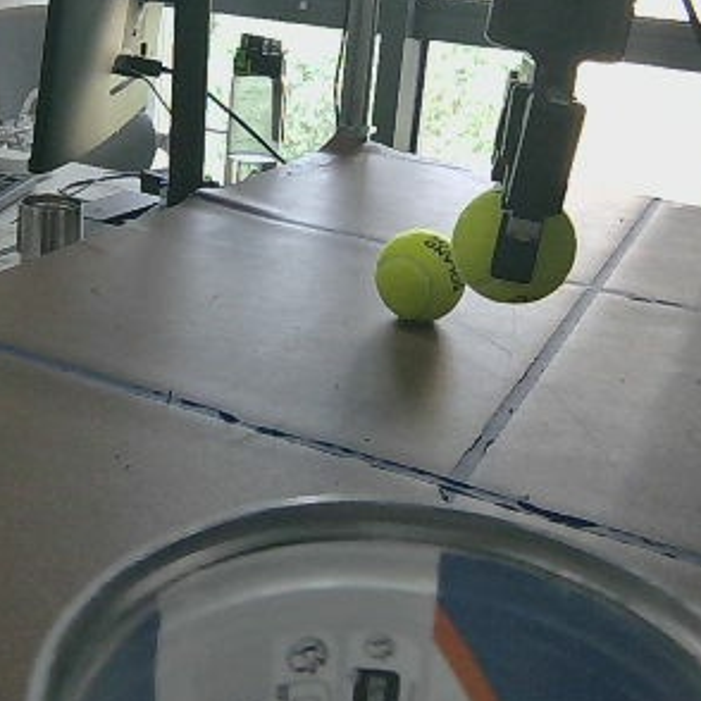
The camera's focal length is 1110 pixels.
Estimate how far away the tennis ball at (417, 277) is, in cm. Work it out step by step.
Physical size ≈ 6.4 cm
Edge pixels: (402, 235), (432, 318)
Size in the image = √((432 - 402)² + (318 - 235)²) = 88 px
Distance = focal length · physical size / size in the image = 1110 · 6.4 / 88 = 80.7 cm
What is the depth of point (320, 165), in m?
1.33
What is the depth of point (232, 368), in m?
0.71
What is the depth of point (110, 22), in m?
1.14
